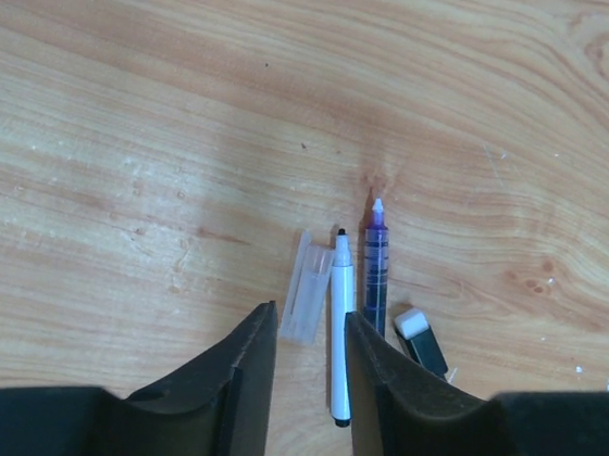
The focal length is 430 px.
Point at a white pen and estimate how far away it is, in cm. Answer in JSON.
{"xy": [343, 270], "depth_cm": 17.1}
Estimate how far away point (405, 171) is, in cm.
17.3
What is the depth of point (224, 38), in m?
0.15
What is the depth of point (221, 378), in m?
0.09
